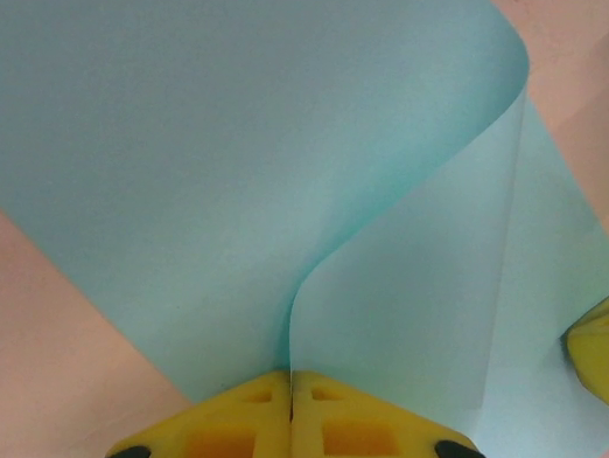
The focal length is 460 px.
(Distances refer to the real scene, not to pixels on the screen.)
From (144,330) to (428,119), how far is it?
0.07m

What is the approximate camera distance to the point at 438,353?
10.6cm

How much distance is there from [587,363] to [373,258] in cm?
6.1

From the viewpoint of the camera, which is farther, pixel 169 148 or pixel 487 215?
pixel 487 215

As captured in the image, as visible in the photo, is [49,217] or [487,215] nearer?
[49,217]

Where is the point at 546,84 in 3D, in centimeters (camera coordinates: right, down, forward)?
(5.6, -3.3, 10.7)

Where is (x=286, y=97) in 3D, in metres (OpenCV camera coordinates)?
(-0.004, -0.026, 0.090)

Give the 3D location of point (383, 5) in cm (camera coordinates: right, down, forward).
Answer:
(1.6, -4.5, 9.3)

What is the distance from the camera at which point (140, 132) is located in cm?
8.3

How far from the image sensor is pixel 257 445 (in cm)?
6.5

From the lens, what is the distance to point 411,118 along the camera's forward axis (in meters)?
0.10

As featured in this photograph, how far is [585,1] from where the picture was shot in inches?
4.21

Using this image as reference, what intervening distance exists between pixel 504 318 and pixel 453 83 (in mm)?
56

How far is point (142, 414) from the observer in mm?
89

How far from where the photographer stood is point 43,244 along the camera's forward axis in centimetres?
8.0

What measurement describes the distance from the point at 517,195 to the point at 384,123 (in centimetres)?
3.8

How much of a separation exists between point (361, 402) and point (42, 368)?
5.8 centimetres

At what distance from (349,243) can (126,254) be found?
0.146 ft

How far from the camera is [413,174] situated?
0.10 metres

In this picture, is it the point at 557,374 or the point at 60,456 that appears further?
the point at 557,374

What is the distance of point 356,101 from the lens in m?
0.09
